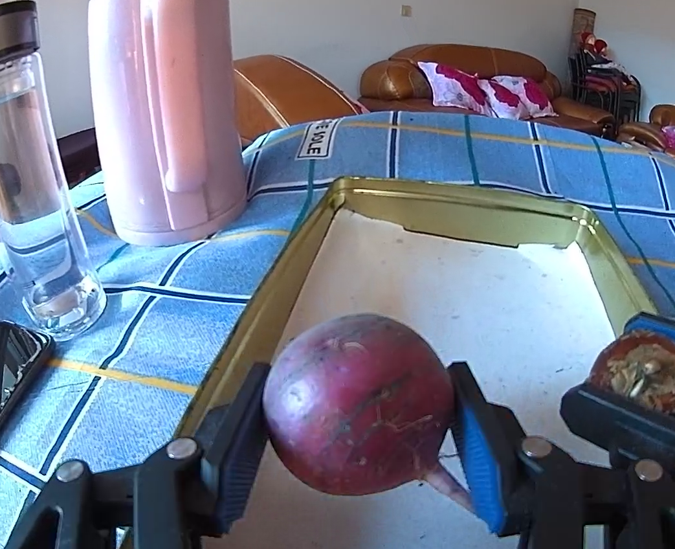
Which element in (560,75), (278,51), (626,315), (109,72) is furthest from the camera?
(560,75)

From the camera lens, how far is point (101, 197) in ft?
1.158

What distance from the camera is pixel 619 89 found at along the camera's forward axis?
8.988 feet

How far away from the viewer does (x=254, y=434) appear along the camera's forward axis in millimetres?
93

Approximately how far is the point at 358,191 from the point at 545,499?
0.259 m

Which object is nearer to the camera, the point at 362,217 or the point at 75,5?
the point at 362,217

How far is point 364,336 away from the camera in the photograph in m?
0.095

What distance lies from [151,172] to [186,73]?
98 mm

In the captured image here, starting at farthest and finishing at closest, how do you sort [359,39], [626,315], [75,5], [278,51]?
[359,39], [278,51], [75,5], [626,315]

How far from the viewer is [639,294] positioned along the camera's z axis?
0.560ft

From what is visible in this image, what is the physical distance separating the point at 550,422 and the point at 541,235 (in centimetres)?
16.1

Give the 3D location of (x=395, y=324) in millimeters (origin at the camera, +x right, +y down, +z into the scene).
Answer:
(15, 13, 102)

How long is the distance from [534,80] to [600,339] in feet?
11.385

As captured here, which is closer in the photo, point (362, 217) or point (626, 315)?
point (626, 315)

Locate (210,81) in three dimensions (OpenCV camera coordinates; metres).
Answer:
(-0.101, -0.150, 0.273)

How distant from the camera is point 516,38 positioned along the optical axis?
9.603 feet

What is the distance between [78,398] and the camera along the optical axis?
0.181 metres

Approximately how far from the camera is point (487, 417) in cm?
8.6

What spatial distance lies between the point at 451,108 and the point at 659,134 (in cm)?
200.8

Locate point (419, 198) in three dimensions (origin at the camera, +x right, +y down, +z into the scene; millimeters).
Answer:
(60, -57, 287)

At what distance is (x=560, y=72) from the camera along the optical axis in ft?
11.082

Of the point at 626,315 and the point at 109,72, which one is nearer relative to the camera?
the point at 626,315

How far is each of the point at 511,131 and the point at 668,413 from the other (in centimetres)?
37.3
